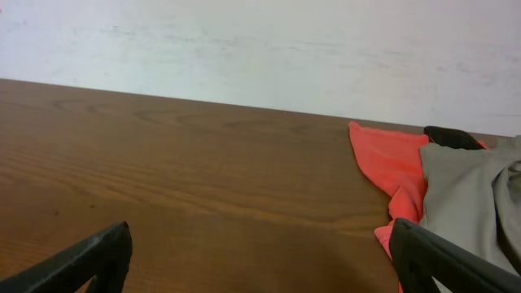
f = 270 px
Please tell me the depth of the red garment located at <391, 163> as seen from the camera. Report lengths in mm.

433 millimeters

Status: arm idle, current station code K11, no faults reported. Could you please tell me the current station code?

The current station code is K11.

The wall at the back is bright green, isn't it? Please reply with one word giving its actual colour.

White.

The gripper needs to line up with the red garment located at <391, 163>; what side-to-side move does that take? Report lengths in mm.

217 millimeters to the right

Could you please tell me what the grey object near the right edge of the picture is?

It is a piece of grey fabric, possibly a garment.

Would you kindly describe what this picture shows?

The picture shows a brown wooden surface in front of a pale wall, with red, grey and black fabric lying on the right and two dark gripper fingers at the lower corners.

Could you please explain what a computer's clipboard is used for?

It temporarily holds copied or cut content so that it can be pasted elsewhere.

